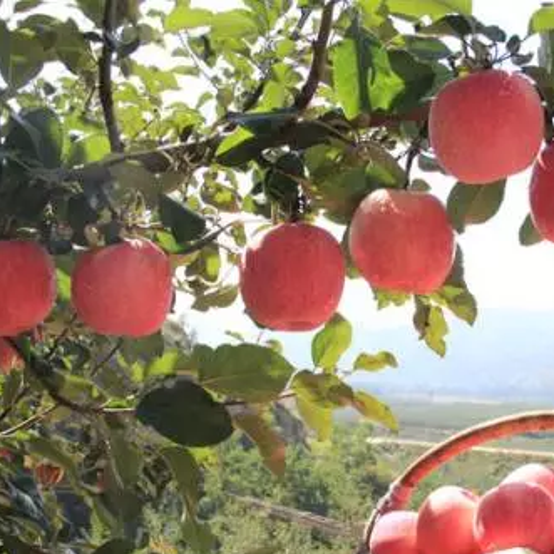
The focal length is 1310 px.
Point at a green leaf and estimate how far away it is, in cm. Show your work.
Position in the image: (184, 414)
Endpoints: (143, 399), (231, 430)
Span in the image = √((231 - 143)² + (430 - 399)²) = 93 px
Physical span ≈ 7.0 cm
Distance = focal length × physical span / span in the image = 1310 × 7.0 / 93 = 98.6 cm
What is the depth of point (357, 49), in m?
0.89
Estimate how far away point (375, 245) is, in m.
0.95
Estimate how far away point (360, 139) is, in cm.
98.0
